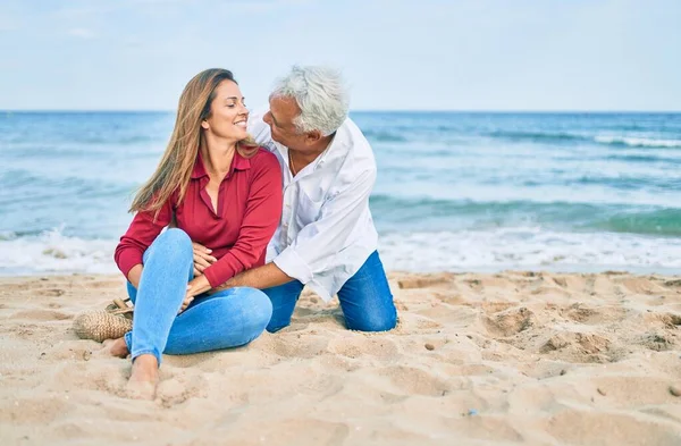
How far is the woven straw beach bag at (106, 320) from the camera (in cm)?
339.3
